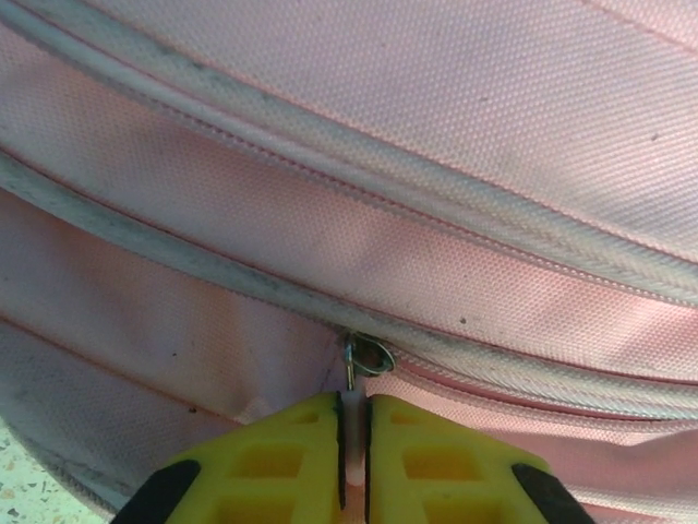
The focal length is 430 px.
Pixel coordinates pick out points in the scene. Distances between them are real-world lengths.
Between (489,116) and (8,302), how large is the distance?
9.1 cm

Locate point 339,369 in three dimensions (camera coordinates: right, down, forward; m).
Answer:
(-0.002, 0.021, 0.084)

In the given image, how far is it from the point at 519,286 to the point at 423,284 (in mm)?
16

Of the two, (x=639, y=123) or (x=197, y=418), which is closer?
(x=639, y=123)

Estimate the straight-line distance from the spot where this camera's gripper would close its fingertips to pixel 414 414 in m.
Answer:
0.019

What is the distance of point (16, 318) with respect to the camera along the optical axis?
7.9 centimetres

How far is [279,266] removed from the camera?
3.01 inches

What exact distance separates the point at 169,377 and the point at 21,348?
1.11 inches

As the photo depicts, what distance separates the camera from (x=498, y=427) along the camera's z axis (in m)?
0.084

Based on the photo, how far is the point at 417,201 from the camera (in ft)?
0.218

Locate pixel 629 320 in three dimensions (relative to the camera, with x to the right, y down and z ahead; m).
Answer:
(0.050, 0.010, 0.075)

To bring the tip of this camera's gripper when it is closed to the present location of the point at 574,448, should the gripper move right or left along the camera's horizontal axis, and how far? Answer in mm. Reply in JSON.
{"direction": "right", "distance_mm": 45}

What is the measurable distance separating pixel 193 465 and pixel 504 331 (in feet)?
0.183

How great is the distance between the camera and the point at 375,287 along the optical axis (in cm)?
7.6

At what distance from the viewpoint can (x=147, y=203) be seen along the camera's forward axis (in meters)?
0.074

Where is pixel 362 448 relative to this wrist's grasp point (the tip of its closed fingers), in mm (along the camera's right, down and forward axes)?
(1, 0, -15)

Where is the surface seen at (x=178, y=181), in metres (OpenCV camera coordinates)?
(-0.029, -0.014, 0.073)

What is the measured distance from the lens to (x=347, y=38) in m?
0.062

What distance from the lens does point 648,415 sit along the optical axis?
8.1 centimetres

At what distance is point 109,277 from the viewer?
0.082 meters

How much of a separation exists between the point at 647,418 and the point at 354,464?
0.059m

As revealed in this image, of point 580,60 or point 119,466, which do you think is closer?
point 580,60

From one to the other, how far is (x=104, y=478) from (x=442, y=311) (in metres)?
0.073
